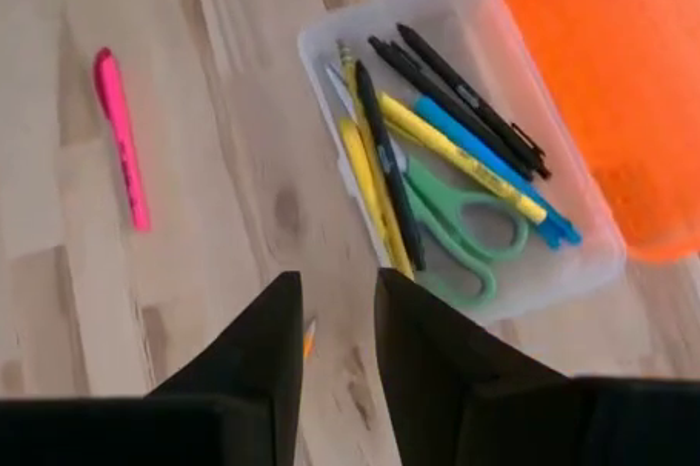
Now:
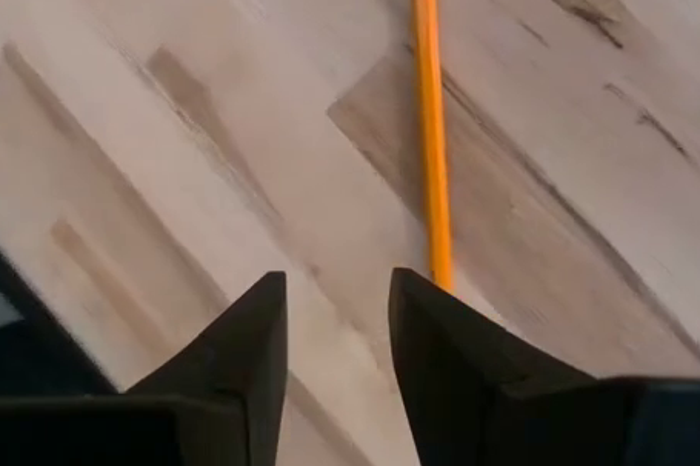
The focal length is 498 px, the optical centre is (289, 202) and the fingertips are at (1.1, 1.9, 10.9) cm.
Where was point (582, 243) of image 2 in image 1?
out of view
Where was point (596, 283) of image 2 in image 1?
out of view
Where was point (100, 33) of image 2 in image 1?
[126, 277]
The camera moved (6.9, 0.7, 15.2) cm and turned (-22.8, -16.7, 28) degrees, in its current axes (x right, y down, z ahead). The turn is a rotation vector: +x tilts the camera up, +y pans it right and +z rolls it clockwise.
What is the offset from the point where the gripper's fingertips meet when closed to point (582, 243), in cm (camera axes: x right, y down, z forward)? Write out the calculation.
In image 1: out of view, so can't triangulate
Depth by eye ≈ 16.1 cm
Right of the camera = (x - centre x) · depth / focal length = (582 - 289) · 16.1 / 498 = 9.5 cm
Down from the camera = (y - centre y) · depth / focal length = (243 - 202) · 16.1 / 498 = 1.3 cm
Offset = (right, down, depth) - fingertips = (9.5, 1.3, 16.1) - (1.1, 1.9, 10.9) = (8.4, -0.6, 5.2) cm
Between the fingers? no
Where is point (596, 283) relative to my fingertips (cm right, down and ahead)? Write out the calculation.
In image 1: out of view, so can't triangulate
Depth by eye ≈ 16.2 cm
Right of the camera = (x - centre x) · depth / focal length = (596 - 289) · 16.2 / 498 = 10.0 cm
Down from the camera = (y - centre y) · depth / focal length = (283 - 202) · 16.2 / 498 = 2.6 cm
Offset = (right, down, depth) - fingertips = (10.0, 2.6, 16.2) - (1.1, 1.9, 10.9) = (8.9, 0.7, 5.3) cm
Between the fingers? no
